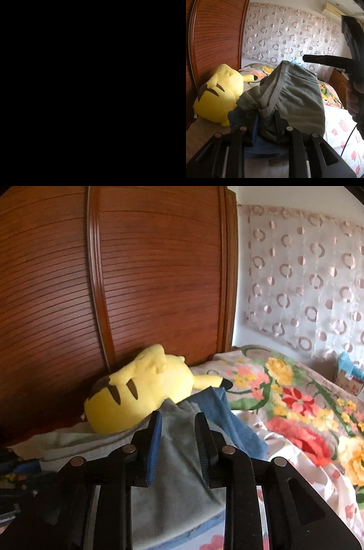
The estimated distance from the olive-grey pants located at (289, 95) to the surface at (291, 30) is 1847 mm.
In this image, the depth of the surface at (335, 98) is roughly 972 mm.
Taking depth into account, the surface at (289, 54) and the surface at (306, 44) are 487 mm apart.
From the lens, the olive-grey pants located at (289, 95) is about 152 mm away.
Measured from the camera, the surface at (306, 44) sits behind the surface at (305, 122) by 1461 mm.
